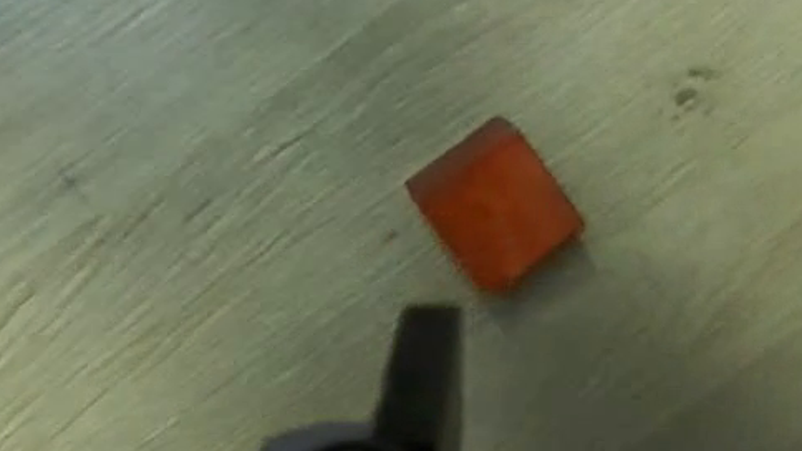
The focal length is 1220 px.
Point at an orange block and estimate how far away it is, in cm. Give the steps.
Position in the image: (492, 203)
Edges: (453, 148), (538, 265)
Span in pixels = sqrt((538 - 453)^2 + (265 - 148)^2) = 145 px
Physical span: about 4.7 cm
Distance from the camera = focal length * physical span / span in pixels = 1220 * 4.7 / 145 = 39.5 cm
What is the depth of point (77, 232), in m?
0.383
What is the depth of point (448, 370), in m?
0.137
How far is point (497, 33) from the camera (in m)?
0.399
